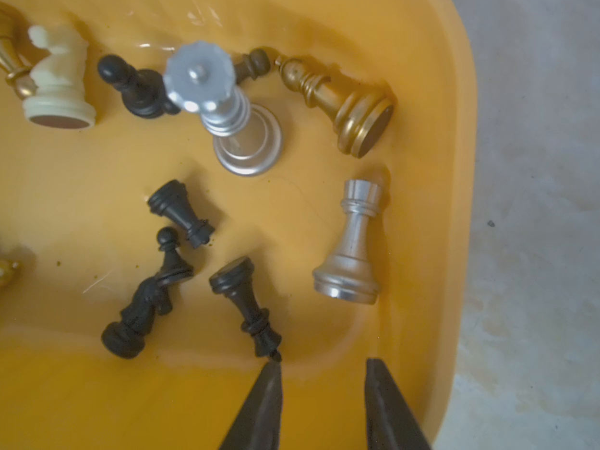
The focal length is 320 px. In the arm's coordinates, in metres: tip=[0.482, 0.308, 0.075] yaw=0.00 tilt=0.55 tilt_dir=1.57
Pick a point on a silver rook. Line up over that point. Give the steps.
Silver rook: pixel (351, 247)
Where the gripper would land: (326, 306)
Offset right in the picture ≈ 0.010 m
Offset up in the picture ≈ 0.027 m
Picture right, in the arm's axes = (cos(yaw), sin(yaw)) = (cos(0.00), sin(0.00)) = (1.000, 0.000)
Picture up, in the arm's axes = (-sin(yaw), cos(yaw)) = (0.000, 1.000)
Move = offset right × picture right + offset up × picture up = 0.010 × (1.000, 0.000) + 0.027 × (0.000, 1.000) = (0.010, 0.027) m
Goal = tip + move = (0.482, 0.308) + (0.010, 0.027) = (0.492, 0.335) m
Length of the move = √(0.010² + 0.027²) = 0.029 m
Lined up already (within 0.02 m)? 0.029 ≥ 0.02, so no
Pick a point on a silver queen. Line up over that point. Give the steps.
Silver queen: pixel (218, 97)
Where the gripper would land: (326, 306)
Offset right in the picture ≈ -0.031 m
Offset up in the picture ≈ 0.071 m
Picture right, in the arm's axes = (cos(yaw), sin(yaw)) = (cos(0.00), sin(0.00)) = (1.000, 0.000)
Picture up, in the arm's axes = (-sin(yaw), cos(yaw)) = (0.000, 1.000)
Move = offset right × picture right + offset up × picture up = -0.031 × (1.000, 0.000) + 0.071 × (0.000, 1.000) = (-0.031, 0.071) m
Goal = tip + move = (0.482, 0.308) + (-0.031, 0.071) = (0.451, 0.379) m
Length of the move = √((-0.031)² + 0.071²) = 0.077 m
Lined up already (within 0.02 m)? 0.077 ≥ 0.02, so no
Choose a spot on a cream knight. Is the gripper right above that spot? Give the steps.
Cream knight: pixel (60, 77)
Where the gripper would land: (326, 306)
Offset right in the picture ≈ -0.116 m
Offset up in the picture ≈ 0.094 m
Picture right, in the arm's axes = (cos(yaw), sin(yaw)) = (cos(0.00), sin(0.00)) = (1.000, 0.000)
Picture up, in the arm's axes = (-sin(yaw), cos(yaw)) = (0.000, 1.000)
Move = offset right × picture right + offset up × picture up = -0.116 × (1.000, 0.000) + 0.094 × (0.000, 1.000) = (-0.116, 0.094) m
Goal = tip + move = (0.482, 0.308) + (-0.116, 0.094) = (0.366, 0.402) m
Length of the move = √((-0.116)² + 0.094²) = 0.149 m
Lined up (within 0.02 m)? 0.149 ≥ 0.02, so no
